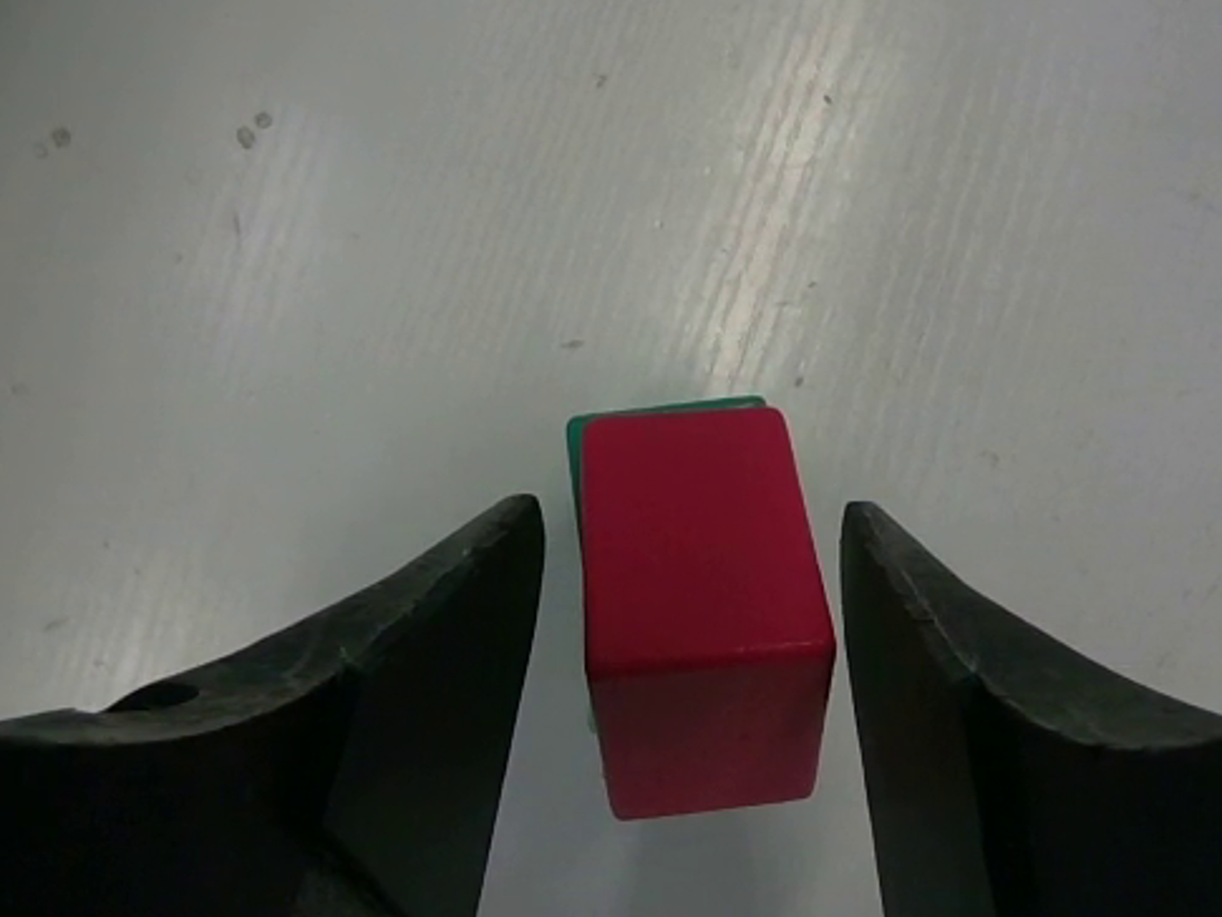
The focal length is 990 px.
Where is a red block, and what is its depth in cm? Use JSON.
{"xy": [711, 648], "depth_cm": 12.0}
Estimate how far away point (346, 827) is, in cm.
7.6
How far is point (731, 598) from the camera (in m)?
0.124
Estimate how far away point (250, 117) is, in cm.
21.3
